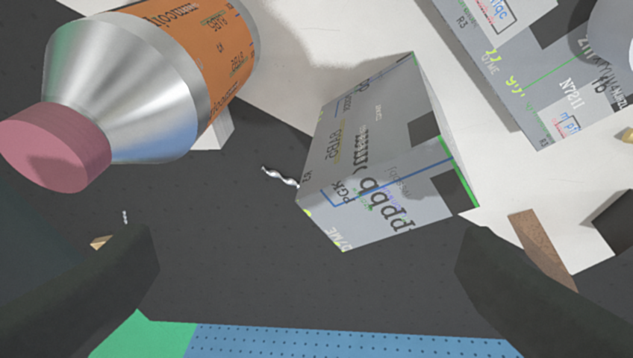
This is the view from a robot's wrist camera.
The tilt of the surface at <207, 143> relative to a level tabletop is 0°.
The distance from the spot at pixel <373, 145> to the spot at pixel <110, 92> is 108 mm.
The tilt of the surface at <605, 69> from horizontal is 0°.
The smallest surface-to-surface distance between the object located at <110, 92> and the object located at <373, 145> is 55 mm.
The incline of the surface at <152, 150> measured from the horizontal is 54°.
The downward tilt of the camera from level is 50°.
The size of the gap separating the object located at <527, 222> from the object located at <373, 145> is 134 mm.
